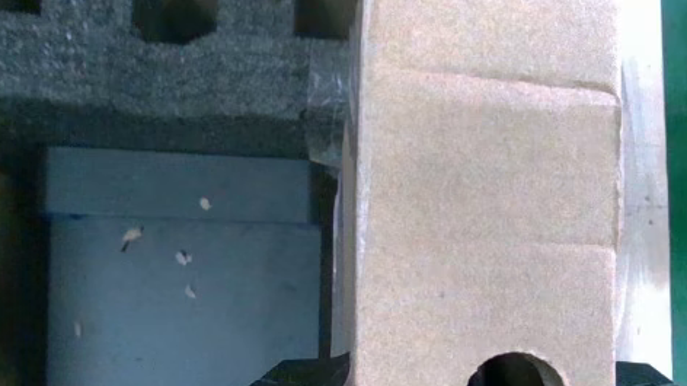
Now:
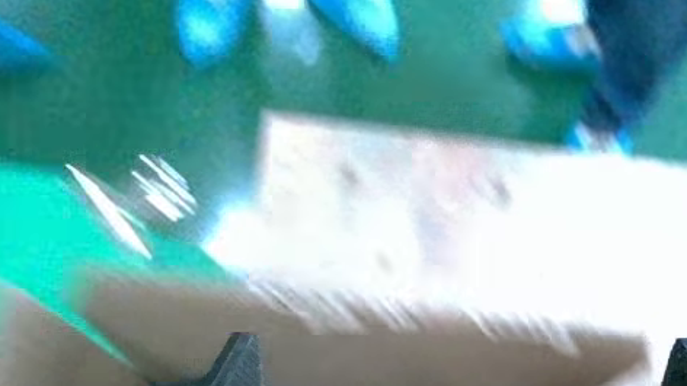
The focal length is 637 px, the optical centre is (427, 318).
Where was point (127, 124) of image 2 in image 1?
out of view
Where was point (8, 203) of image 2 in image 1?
out of view
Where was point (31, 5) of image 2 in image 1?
out of view
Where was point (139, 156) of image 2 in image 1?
out of view
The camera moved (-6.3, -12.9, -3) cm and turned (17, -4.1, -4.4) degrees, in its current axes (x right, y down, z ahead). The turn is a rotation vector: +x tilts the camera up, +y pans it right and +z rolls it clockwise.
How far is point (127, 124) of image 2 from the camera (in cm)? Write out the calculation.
In image 1: out of view, so can't triangulate
Depth by eye ≈ 52.0 cm
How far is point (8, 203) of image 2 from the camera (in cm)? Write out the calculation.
In image 1: out of view, so can't triangulate
Depth by eye ≈ 41.4 cm
